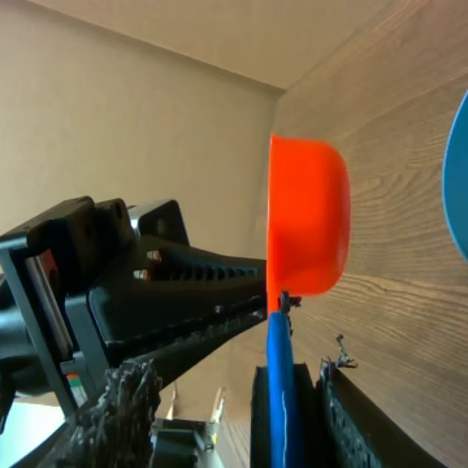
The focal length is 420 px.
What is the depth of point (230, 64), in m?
0.852
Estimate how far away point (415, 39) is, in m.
0.508
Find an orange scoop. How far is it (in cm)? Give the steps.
Position in the image: (310, 203)
Opposite edges: (307, 293), (310, 140)
Size in the image = sqrt((310 - 307)^2 + (293 - 140)^2) = 153 px
Physical size ≈ 5.6 cm
Depth = focal length * physical size / size in the image = 420 * 5.6 / 153 = 15.4 cm
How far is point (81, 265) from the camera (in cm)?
16.0
